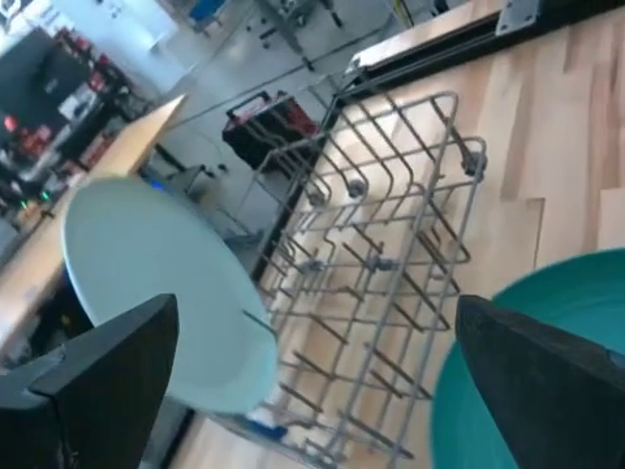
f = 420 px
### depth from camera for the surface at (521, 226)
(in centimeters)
Approx. 41.5 centimeters.

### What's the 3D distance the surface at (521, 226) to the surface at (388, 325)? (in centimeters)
Approx. 15.8 centimeters.

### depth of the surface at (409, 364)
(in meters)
Approx. 0.391 meters.

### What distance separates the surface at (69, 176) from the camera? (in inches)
Approx. 101.8 inches.

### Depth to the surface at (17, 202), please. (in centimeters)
Approx. 256.6 centimeters.

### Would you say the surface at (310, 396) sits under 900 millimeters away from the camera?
Yes.

